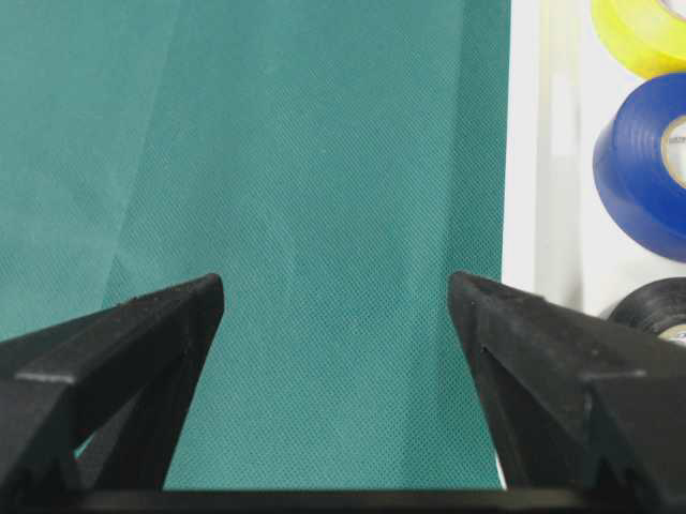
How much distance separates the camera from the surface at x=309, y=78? 28.6 centimeters
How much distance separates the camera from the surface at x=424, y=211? 26.8 centimeters
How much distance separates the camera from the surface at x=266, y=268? 25.8 centimeters
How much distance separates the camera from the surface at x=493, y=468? 23.8 centimeters
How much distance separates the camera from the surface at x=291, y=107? 28.1 centimeters
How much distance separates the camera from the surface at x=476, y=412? 24.4 centimeters
